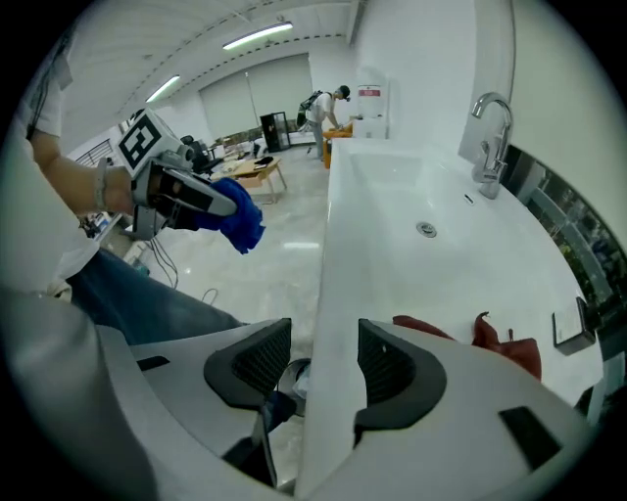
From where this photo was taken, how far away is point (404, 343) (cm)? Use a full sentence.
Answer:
The distance from the camera to point (404, 343) is 6.4cm.
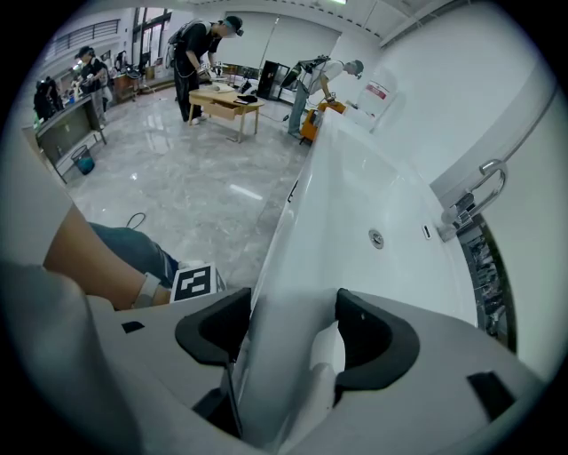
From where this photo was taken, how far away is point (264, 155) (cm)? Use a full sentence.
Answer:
The distance from the camera to point (264, 155) is 136.6cm.
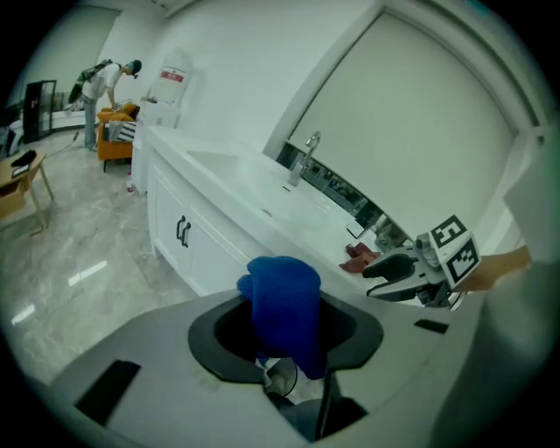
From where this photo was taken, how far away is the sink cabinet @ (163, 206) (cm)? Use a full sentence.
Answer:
The distance from the camera to the sink cabinet @ (163, 206) is 41.7cm.
